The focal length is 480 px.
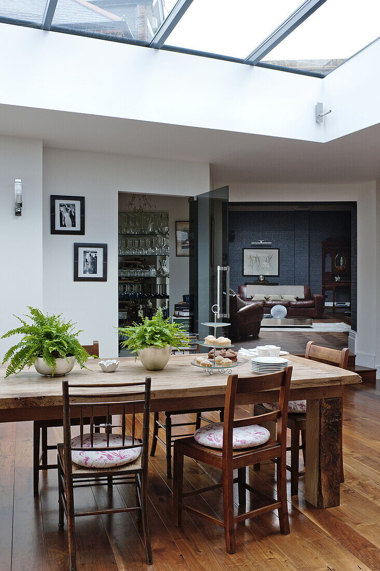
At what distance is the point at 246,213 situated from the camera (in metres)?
13.8

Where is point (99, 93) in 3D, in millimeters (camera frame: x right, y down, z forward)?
(-818, -1733, 4336)

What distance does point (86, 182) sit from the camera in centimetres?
553

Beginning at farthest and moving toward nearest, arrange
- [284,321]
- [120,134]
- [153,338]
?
[284,321] → [120,134] → [153,338]

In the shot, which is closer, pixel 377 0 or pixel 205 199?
pixel 377 0

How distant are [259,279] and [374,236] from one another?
668 centimetres

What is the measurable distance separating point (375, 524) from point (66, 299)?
3958 millimetres

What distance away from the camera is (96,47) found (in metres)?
4.28

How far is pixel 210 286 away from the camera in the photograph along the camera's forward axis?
5.65 metres

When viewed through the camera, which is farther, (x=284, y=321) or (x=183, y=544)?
(x=284, y=321)

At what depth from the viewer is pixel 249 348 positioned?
846 cm

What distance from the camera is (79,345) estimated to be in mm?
2484

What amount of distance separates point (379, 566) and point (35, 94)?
414 centimetres

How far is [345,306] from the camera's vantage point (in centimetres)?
1326

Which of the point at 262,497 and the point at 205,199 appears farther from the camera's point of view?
the point at 205,199

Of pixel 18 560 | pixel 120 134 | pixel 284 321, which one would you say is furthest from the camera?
pixel 284 321

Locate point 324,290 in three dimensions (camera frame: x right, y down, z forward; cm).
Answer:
(382, 15, 1365)

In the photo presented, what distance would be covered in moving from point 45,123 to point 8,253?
4.43 ft

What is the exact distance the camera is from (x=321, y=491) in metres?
2.68

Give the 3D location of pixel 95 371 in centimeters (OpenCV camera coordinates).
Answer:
(-52, 48, 266)

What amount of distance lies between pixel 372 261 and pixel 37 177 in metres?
4.88

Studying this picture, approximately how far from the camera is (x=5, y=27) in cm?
401

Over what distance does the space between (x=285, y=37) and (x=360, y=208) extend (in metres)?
3.72
